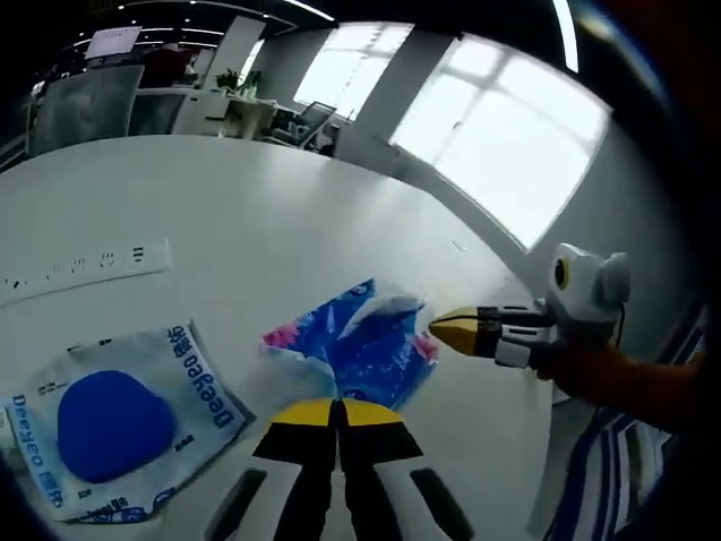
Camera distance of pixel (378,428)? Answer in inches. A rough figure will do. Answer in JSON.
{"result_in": 3}
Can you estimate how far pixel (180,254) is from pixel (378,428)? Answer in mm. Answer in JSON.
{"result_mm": 266}
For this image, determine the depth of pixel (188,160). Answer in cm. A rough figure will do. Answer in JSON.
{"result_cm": 37}
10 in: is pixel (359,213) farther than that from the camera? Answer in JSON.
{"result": true}
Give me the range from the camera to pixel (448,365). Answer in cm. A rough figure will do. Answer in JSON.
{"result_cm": 29}
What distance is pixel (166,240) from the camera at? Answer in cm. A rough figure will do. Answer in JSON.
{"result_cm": 22}
